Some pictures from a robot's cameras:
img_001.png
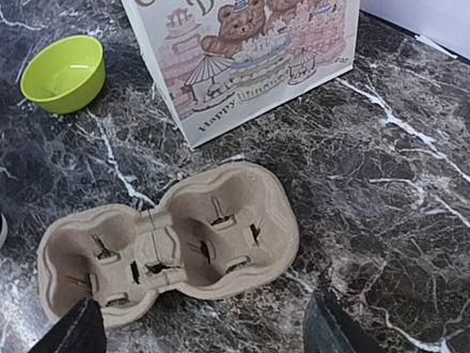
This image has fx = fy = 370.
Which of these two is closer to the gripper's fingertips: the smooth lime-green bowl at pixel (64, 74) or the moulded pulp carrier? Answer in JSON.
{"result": "moulded pulp carrier"}

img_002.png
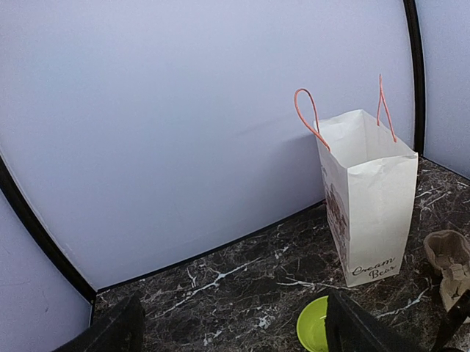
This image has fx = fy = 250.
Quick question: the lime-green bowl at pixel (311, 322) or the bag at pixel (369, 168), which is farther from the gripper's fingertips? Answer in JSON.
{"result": "lime-green bowl"}

